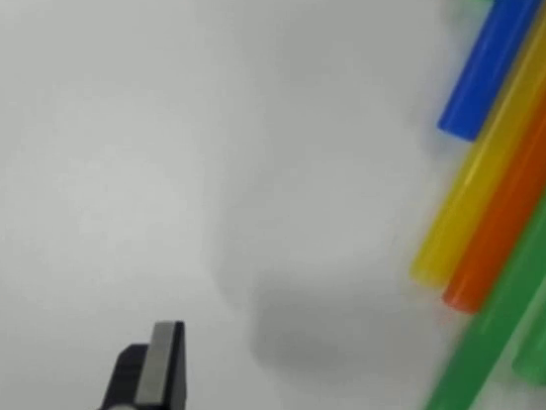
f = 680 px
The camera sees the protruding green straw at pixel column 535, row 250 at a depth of 13.6 centimeters.
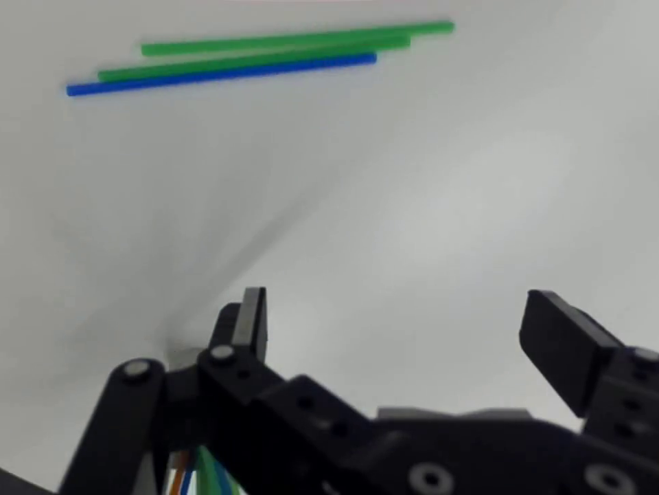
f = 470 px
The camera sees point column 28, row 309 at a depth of 46.4 centimeters.
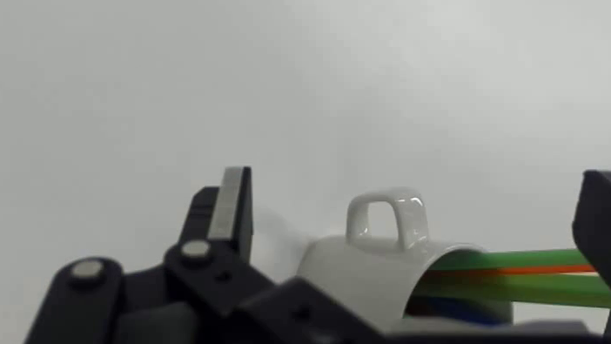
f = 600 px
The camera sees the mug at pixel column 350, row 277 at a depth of 33.5 centimeters.
